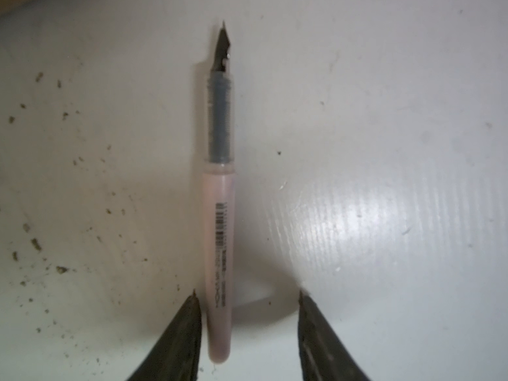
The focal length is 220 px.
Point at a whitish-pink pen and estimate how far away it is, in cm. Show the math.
Position in the image: (219, 175)
Edges: (215, 362), (221, 28)
Apparent span = √((221 - 215)² + (362 - 28)²) = 334 px
Actual span ≈ 12.5 cm
Distance = focal length · actual span / apparent span = 220 · 12.5 / 334 = 8.2 cm
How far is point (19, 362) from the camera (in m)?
0.102
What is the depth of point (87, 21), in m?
0.073
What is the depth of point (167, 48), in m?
0.075
